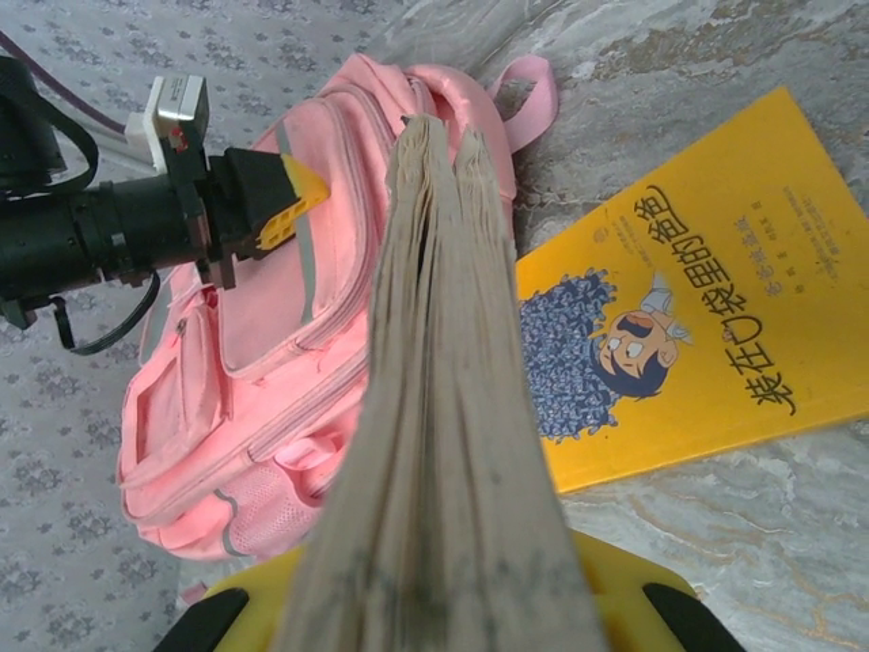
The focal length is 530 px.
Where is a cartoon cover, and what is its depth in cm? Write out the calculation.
Location: (695, 315)
Edge pixels: (662, 166), (734, 445)
Span in the image = sqrt((734 - 662)**2 + (445 - 166)**2) = 288 px
Actual span ~ 14.1 cm
Distance = focal length * actual span / span in the image = 530 * 14.1 / 288 = 25.9 cm
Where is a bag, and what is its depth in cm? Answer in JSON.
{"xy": [239, 417], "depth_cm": 38.7}
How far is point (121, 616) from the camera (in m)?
0.672
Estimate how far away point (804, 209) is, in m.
0.222
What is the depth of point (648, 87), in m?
0.310
